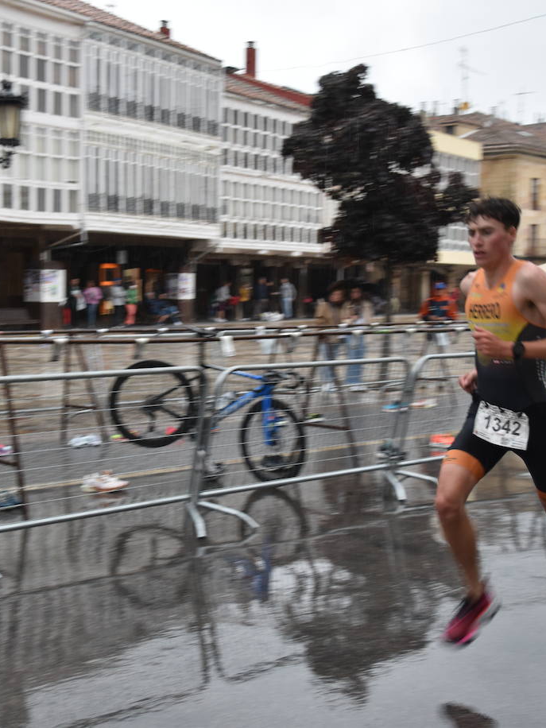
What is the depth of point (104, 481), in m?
6.773
